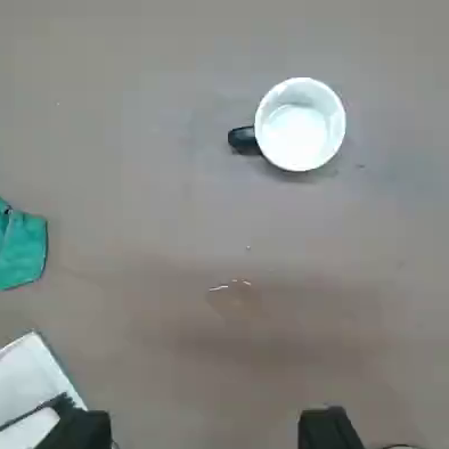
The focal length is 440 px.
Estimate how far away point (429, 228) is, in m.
0.57
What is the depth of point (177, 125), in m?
0.56
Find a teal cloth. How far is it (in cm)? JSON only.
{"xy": [8, 238], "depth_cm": 55.3}
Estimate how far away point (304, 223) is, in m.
0.57
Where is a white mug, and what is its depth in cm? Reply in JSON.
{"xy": [299, 128], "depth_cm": 52.6}
